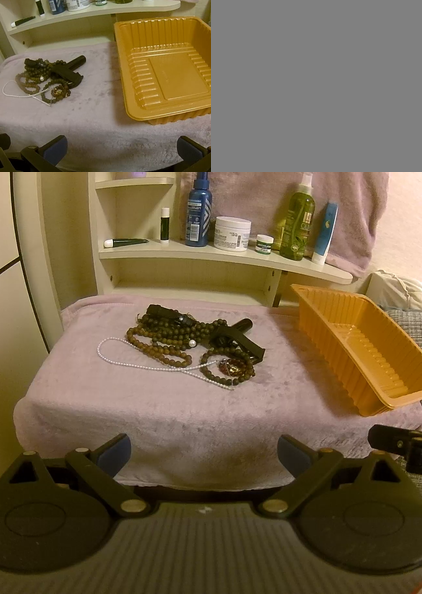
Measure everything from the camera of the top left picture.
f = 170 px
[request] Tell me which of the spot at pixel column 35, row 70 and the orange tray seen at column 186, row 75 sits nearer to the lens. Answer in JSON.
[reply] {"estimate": "orange tray seen at column 186, row 75"}
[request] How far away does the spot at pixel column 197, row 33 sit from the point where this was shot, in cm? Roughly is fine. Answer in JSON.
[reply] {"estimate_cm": 33}
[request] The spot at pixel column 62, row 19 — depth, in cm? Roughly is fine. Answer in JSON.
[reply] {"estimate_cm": 41}
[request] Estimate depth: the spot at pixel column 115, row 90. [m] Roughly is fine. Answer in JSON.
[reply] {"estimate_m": 0.30}
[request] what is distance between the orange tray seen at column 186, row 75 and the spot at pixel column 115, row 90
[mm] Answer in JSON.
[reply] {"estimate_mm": 139}
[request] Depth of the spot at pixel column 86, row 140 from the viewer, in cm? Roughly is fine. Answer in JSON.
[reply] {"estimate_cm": 26}
